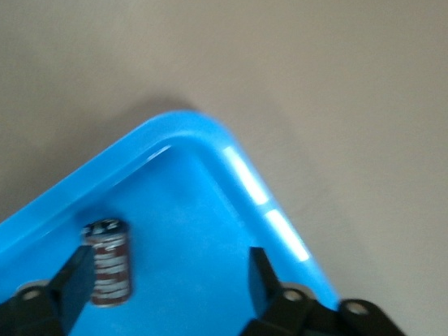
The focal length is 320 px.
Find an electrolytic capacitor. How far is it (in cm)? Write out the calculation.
Pixel: (109, 261)
Opposite edges: (104, 220), (113, 306)
Span in the image = √((113 − 104)² + (306 − 220)²) = 86 px
Actual span ≈ 4.9 cm
Depth = focal length × actual span ÷ span in the image = 320 × 4.9 ÷ 86 = 18.2 cm
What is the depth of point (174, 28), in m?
0.192
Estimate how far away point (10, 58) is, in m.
0.184
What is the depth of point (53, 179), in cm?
19.9
